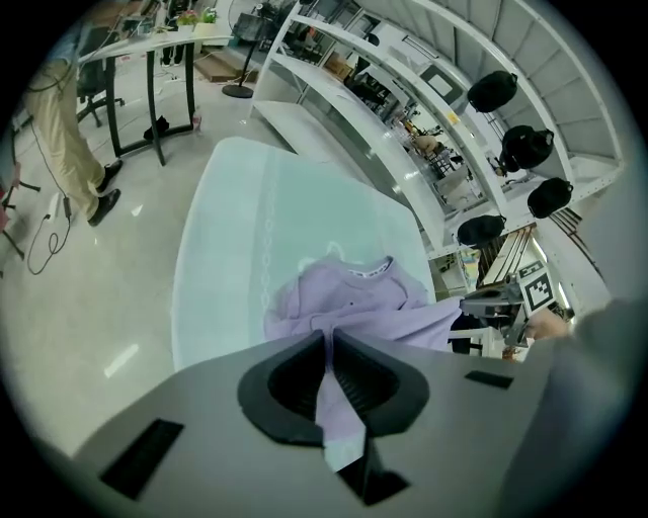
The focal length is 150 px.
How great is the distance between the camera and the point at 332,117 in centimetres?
125.5

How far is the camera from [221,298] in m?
0.154

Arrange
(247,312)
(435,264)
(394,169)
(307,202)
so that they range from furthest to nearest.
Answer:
(435,264)
(394,169)
(307,202)
(247,312)

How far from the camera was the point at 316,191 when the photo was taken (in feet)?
0.935

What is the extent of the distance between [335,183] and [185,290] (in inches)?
13.08

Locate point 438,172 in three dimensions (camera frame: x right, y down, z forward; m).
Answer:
(3.551, -2.647, 3.696)

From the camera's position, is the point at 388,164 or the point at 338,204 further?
the point at 388,164

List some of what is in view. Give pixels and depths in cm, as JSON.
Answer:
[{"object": "collar", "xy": [367, 269], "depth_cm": 28.5}]

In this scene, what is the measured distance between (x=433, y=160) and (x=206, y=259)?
580.0 centimetres

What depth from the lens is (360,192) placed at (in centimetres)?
36.6

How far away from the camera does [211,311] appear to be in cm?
14.4

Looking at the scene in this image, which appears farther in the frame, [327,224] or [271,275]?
[327,224]

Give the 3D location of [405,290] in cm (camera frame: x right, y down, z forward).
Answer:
(17.9, 7.3, 30.8)

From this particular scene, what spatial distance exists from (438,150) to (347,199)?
18.174 ft

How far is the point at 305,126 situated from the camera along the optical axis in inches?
45.92

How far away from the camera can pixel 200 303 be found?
0.140 meters

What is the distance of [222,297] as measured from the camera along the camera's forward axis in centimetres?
15.4
